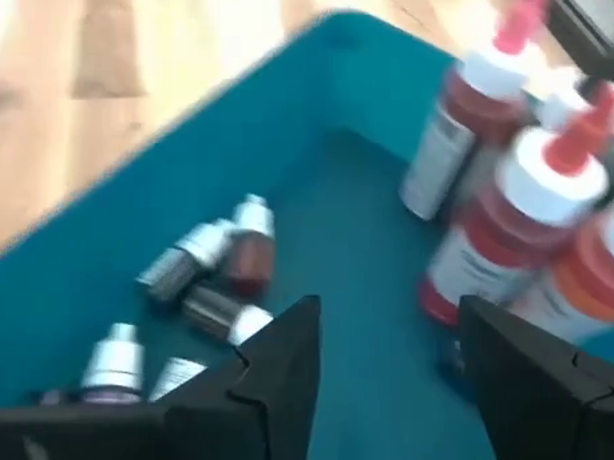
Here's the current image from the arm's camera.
the surface at [186, 88] distance from viewpoint (centimetres)	27.3
more distant: the surface at [155, 102] or the surface at [440, 129]	surface at [155, 102]
the surface at [117, 347] camera range (centimetres)	16.8
